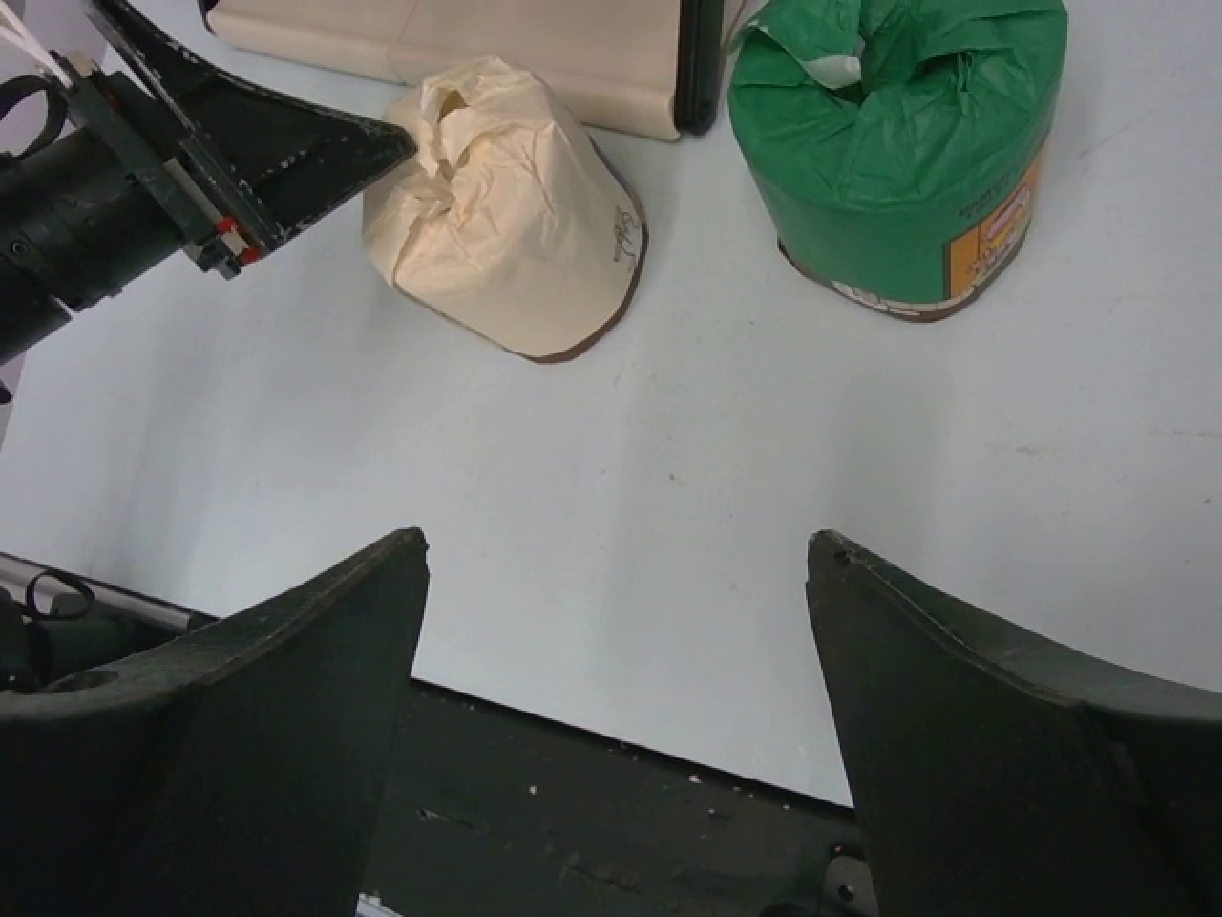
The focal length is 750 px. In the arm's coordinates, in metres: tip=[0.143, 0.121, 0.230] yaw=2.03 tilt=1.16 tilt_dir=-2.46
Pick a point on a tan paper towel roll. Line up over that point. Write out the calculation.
Tan paper towel roll: pixel (506, 228)
Where the gripper would land: (835, 594)
Gap right in the picture ≈ -0.105 m
Gap up in the picture ≈ 0.151 m
Picture right, in the arm's axes = (cos(yaw), sin(yaw)) = (cos(2.03), sin(2.03)) = (-0.443, 0.896)
Picture up, in the arm's axes = (-sin(yaw), cos(yaw)) = (-0.896, -0.443)
Move = gap right × picture right + gap up × picture up = -0.105 × (-0.443, 0.896) + 0.151 × (-0.896, -0.443) = (-0.089, -0.161) m
Target = tip + move = (0.143, 0.121) + (-0.089, -0.161) = (0.054, -0.040) m
Length of the move = √((-0.089)² + (-0.161)²) = 0.184 m
Already lined up (within 0.02 m)? 0.184 ≥ 0.02, so no
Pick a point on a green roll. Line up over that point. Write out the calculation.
Green roll: pixel (892, 119)
Where the gripper would land: (835, 594)
Gap right in the picture ≈ 0.052 m
Gap up in the picture ≈ 0.146 m
Picture right, in the arm's axes = (cos(yaw), sin(yaw)) = (cos(2.03), sin(2.03)) = (-0.443, 0.896)
Picture up, in the arm's axes = (-sin(yaw), cos(yaw)) = (-0.896, -0.443)
Move = gap right × picture right + gap up × picture up = 0.052 × (-0.443, 0.896) + 0.146 × (-0.896, -0.443) = (-0.154, -0.018) m
Target = tip + move = (0.143, 0.121) + (-0.154, -0.018) = (-0.011, 0.103) m
Length of the move = √((-0.154)² + (-0.018)²) = 0.155 m
Already lined up (within 0.02 m)? 0.155 ≥ 0.02, so no
